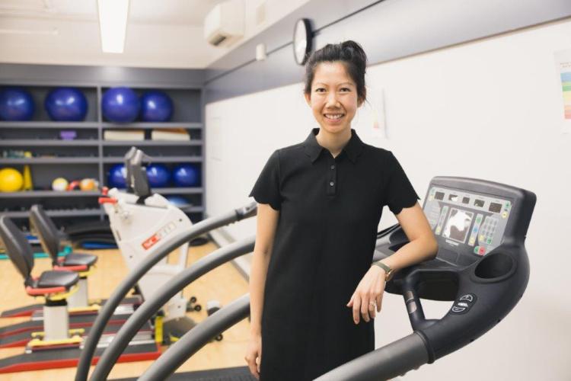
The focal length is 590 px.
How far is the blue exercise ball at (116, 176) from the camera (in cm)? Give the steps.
Edges: (118, 163), (118, 188)
Actual size ~ 32.4 cm
Apparent size = 188 - 163 = 25 px
Distance = focal length * actual size / apparent size = 590 * 32.4 / 25 = 764.6 cm
